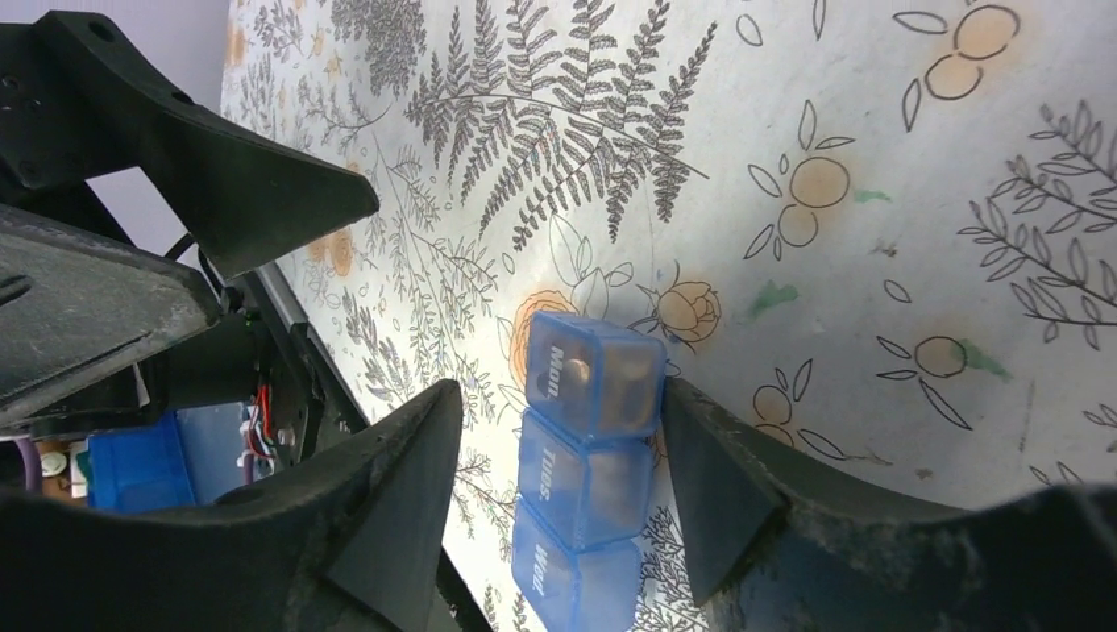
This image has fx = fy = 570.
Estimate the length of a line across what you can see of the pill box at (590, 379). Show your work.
Real size ≈ 3.6 cm
Opposite edges: (527, 370), (661, 389)
Apparent size = sqrt((661 - 527)^2 + (389 - 370)^2) = 135 px
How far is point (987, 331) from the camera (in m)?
0.102
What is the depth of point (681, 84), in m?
0.147
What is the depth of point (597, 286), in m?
0.172
